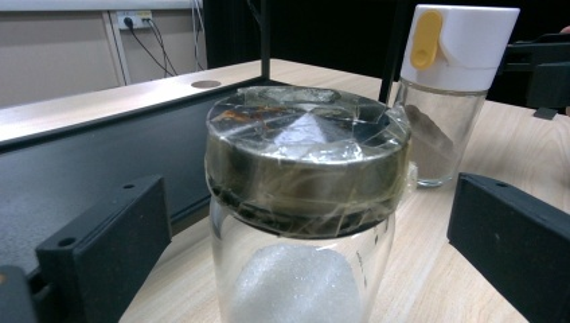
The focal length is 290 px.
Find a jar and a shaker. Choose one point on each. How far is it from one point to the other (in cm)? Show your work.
Jar: at (303, 202), depth ≈ 6.2 cm
Shaker: at (446, 86), depth ≈ 19.0 cm
Gap across the image ≈ 11.7 cm
Depth gap = 19.0 − 6.2 = 12.8 cm
Straight-line distance = √(gap across the image² + depth gap²) = √(11.7² + 12.8²) = 17.3 cm
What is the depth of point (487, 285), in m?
0.161
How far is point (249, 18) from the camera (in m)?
1.478
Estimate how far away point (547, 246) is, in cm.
6.2
